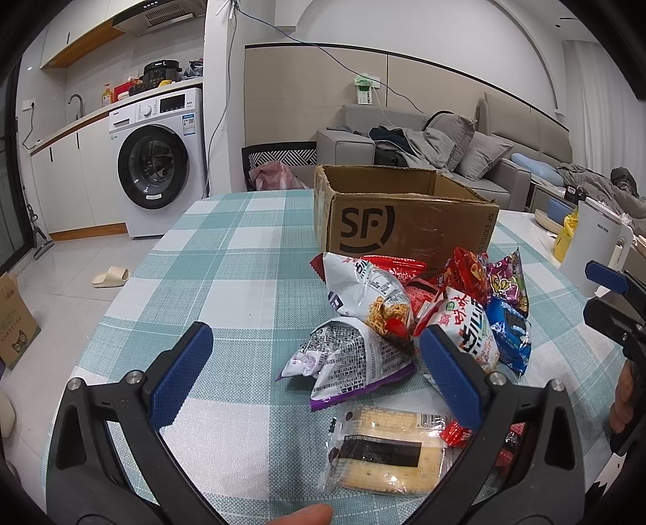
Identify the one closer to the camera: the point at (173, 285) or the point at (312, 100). point at (173, 285)
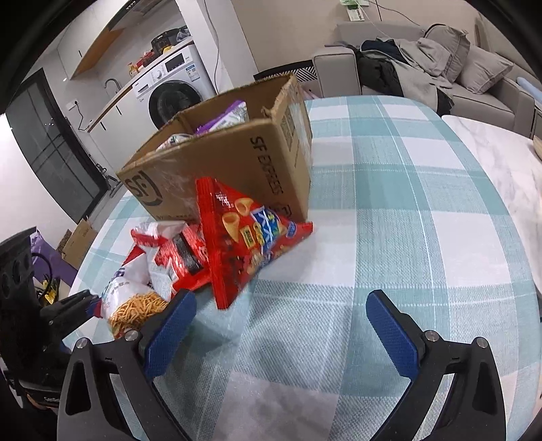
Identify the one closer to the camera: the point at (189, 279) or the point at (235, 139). point at (235, 139)
